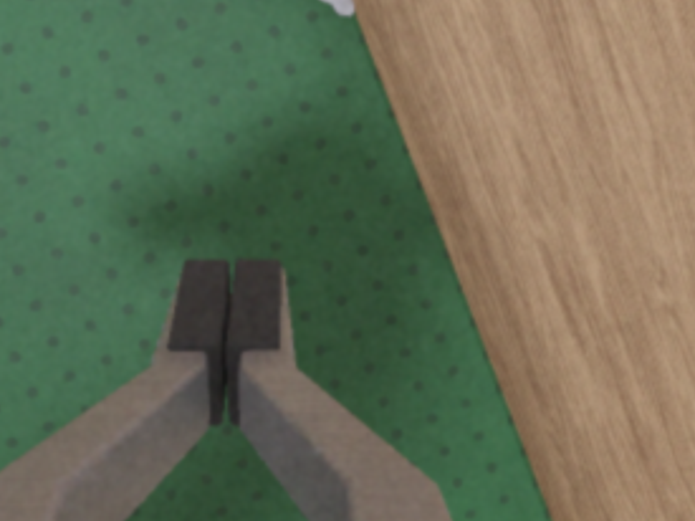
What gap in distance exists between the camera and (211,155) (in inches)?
10.98

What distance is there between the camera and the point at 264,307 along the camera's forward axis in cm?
15.6

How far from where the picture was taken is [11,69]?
0.26 metres

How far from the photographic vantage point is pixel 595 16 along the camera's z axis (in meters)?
1.00
